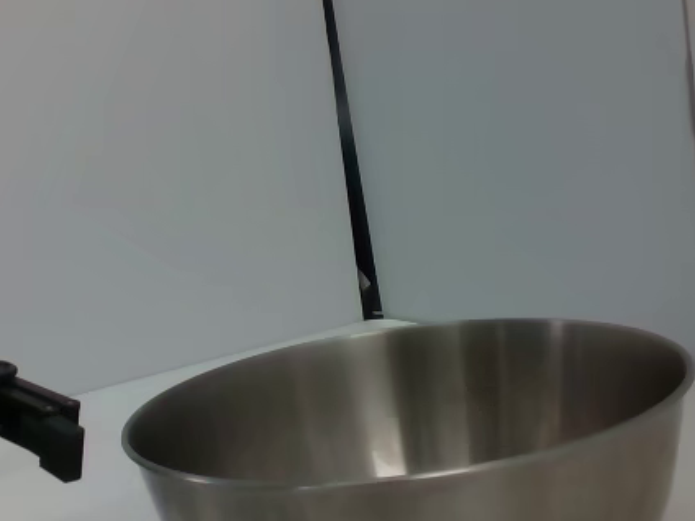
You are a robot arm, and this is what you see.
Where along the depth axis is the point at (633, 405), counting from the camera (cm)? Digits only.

38.8

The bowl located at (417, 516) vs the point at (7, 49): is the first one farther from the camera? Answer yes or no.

no

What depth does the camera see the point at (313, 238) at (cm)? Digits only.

97.9

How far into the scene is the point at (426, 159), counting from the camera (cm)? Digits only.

90.3

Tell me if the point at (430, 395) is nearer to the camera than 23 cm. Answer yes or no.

no

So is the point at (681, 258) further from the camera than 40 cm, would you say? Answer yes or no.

yes

